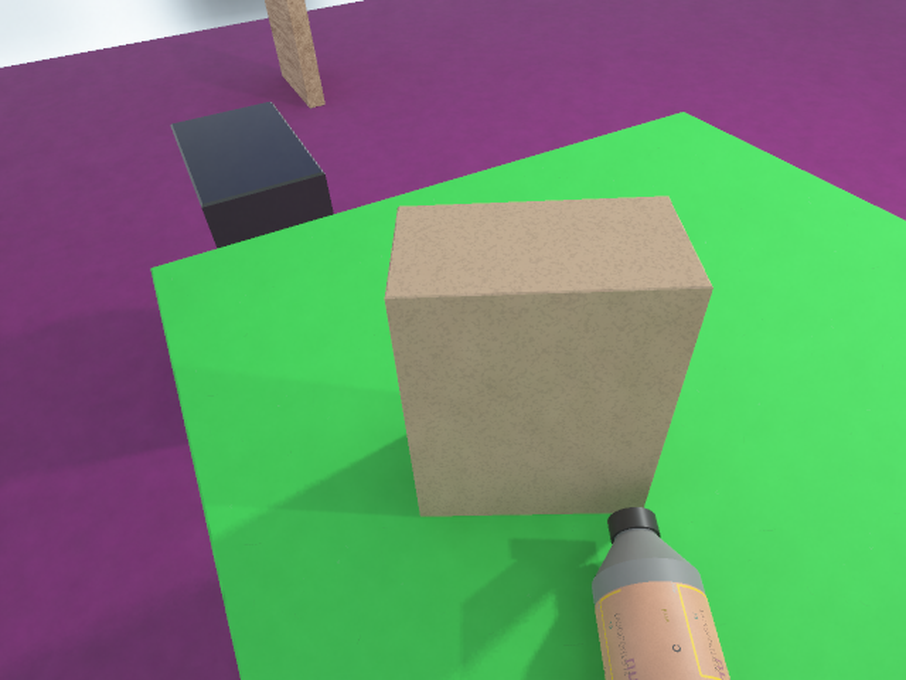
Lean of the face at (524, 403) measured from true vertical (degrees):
0
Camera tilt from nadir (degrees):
47
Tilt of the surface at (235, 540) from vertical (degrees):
90
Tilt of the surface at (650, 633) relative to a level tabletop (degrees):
20
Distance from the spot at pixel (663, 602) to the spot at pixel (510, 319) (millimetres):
168
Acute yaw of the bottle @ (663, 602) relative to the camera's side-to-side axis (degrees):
89
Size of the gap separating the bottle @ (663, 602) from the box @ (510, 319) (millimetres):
22
